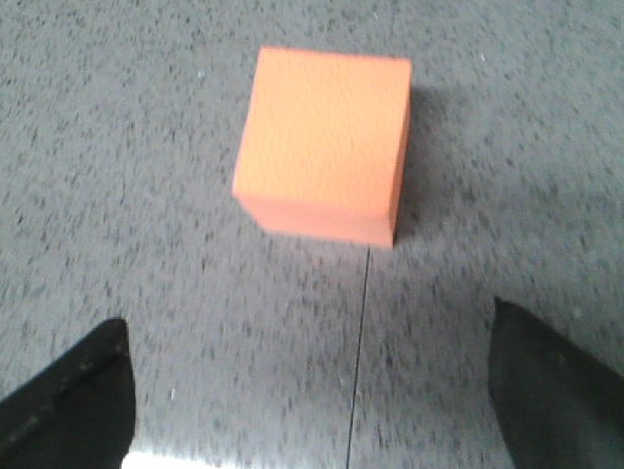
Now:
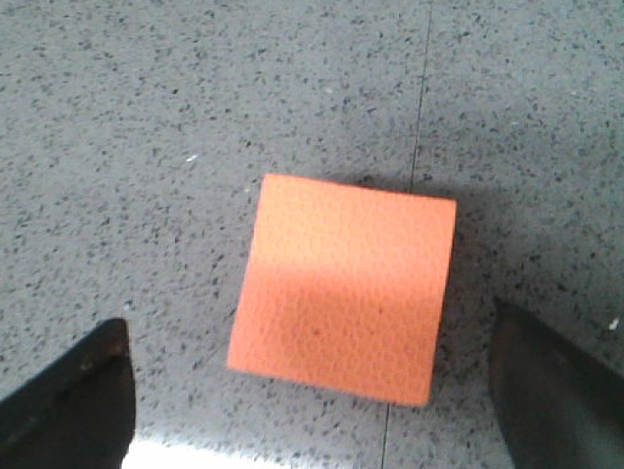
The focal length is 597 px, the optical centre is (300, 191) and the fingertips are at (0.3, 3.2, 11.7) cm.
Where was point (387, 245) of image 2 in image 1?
[357, 96]
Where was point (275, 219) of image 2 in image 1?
[269, 81]
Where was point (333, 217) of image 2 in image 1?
[315, 77]
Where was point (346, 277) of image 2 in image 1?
[325, 120]
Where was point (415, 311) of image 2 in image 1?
[380, 146]
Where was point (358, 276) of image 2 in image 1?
[335, 120]
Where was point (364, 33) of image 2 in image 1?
out of view
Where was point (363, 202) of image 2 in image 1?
[338, 65]
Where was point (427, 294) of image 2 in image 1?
[389, 132]
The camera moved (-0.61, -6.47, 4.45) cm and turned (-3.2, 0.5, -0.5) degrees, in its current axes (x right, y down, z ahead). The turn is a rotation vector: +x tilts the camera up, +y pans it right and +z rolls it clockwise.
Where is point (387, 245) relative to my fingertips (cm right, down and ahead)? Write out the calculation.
Same point in image 1: (357, 96)
Lens distortion: small
Corrected for the turn = (357, 96) rotated by (3.2, -0.5, 0.5) degrees = (353, 62)
Parallax in y = 62 - 245 = -183 px
Pixels from centre = 62 - 191 = -129 px
Depth = (focal length * move down - pixels from centre * move ahead) / parallax = (597 * (-6.47) - (-129) * 4.45) / (-183) = (-3862.59 - (-574.05)) / (-183) = -3288.54 / (-183) = 18.0 cm
Right of the camera = (x - centre x) * depth / focal length = (387 - 300) * 18.0 / 597 = 2.6 cm
Down from the camera = (y - centre y) * depth / focal length = (245 - 191) * 18.0 / 597 = 1.6 cm
From the fingertips = (right, down, depth) - fingertips = (2.6, 1.6, 18.0) - (0.3, 3.2, 11.7) = (2.3, -1.6, 6.3) cm
Is that point where the fingertips would close? no
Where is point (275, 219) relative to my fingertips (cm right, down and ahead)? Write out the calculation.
Same point in image 1: (269, 81)
Lens distortion: small
Corrected for the turn = (269, 81) rotated by (3.2, -0.5, 0.5) degrees = (264, 46)
Parallax in y = 46 - 219 = -173 px
Pixels from centre = 46 - 191 = -145 px
Depth = (focal length * move down - pixels from centre * move ahead) / parallax = (597 * (-6.47) - (-145) * 4.45) / (-173) = (-3862.59 - (-645.25)) / (-173) = -3217.34 / (-173) = 18.6 cm
Right of the camera = (x - centre x) * depth / focal length = (275 - 300) * 18.6 / 597 = -0.8 cm
Down from the camera = (y - centre y) * depth / focal length = (219 - 191) * 18.6 / 597 = 0.9 cm
From the fingertips = (right, down, depth) - fingertips = (-0.8, 0.9, 18.6) - (0.3, 3.2, 11.7) = (-1.1, -2.3, 6.9) cm
Is that point where the fingertips would close? no
